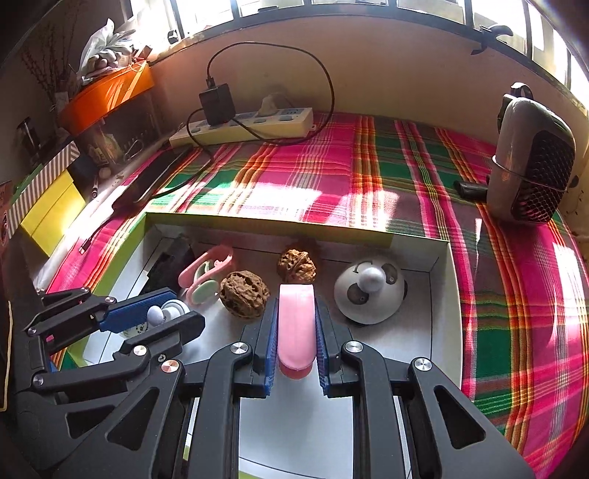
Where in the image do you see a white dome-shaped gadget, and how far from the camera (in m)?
[370,293], 0.120 m

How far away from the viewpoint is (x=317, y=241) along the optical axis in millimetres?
145

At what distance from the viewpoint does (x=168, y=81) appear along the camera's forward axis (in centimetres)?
36.7

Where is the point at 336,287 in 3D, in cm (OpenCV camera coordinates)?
(2.6, 2.4, 13.0)

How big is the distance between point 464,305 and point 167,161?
1.330 feet

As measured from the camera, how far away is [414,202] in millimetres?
190

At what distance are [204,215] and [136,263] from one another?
8.5cm

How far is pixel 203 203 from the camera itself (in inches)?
8.74

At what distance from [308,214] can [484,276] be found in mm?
161

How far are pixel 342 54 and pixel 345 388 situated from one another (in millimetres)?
431

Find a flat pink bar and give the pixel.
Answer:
(296, 324)

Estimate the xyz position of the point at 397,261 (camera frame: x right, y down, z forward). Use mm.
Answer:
(68, 9, 137)

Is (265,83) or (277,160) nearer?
(277,160)

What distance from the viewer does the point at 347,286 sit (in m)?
0.12

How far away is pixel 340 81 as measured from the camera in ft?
1.03

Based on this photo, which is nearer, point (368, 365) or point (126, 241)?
point (368, 365)

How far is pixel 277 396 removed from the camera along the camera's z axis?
0.11 m

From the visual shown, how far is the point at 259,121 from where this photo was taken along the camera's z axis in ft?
0.98

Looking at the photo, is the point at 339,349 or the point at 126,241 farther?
the point at 126,241
